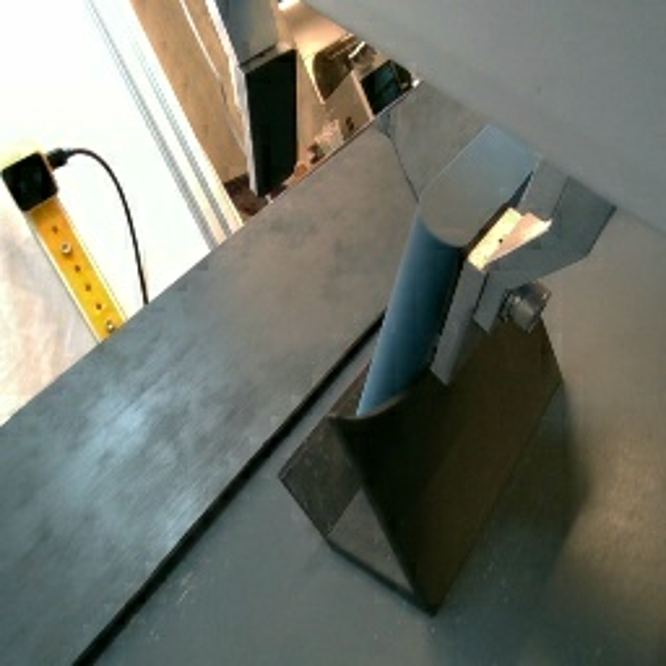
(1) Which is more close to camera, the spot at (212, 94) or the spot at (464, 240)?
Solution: That would be the spot at (464, 240).
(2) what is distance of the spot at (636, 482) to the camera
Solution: I'd estimate 0.148m.
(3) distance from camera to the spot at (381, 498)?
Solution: About 0.150m.
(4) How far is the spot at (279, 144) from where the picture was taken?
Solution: Close to 0.146m.
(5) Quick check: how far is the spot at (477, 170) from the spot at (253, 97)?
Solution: Straight line: 0.073m.
